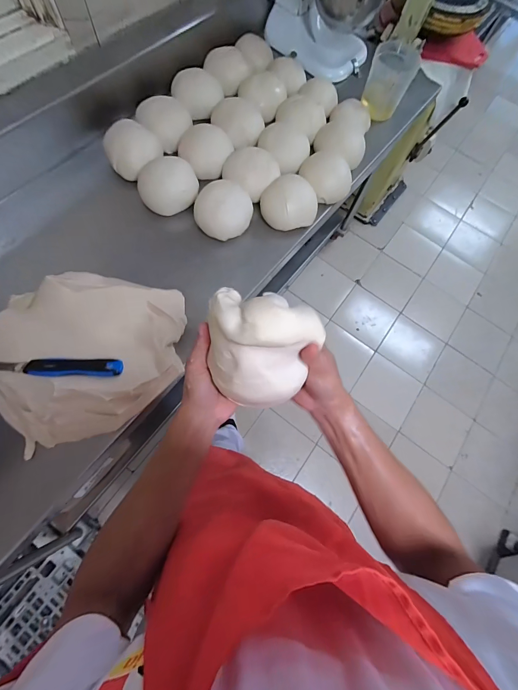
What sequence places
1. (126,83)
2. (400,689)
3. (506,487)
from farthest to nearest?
(506,487) > (126,83) > (400,689)

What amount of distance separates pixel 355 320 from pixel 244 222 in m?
1.056

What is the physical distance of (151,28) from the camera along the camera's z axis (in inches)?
32.61

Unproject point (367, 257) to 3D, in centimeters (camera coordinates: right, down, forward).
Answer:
(65.6, -53.1, 182.3)

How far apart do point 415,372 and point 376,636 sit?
1.599 m

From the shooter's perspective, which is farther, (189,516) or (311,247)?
(311,247)

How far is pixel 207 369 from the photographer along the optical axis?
0.364 m

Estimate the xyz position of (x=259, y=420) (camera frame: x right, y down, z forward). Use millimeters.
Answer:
(1, 364, 1451)

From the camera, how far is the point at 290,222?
31.38 inches

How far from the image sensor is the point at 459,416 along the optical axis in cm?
152.5

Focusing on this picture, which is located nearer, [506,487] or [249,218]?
[249,218]

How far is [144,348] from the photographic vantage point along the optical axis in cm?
60.6

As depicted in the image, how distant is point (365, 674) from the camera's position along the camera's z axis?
170 mm

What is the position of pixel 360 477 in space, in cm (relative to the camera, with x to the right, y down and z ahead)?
(12.6, 16.6, 37.7)

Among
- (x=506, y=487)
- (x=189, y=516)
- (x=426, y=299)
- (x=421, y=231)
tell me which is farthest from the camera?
(x=421, y=231)

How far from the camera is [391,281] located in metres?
1.787

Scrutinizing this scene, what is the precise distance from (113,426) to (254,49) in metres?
1.212

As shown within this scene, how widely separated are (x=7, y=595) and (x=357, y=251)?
85.99 inches

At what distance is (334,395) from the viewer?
0.370 meters

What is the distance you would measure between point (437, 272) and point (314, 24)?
135.5 cm

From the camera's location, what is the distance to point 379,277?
1782 mm

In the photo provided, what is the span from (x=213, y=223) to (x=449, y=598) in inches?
30.72

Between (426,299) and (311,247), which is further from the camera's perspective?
(426,299)
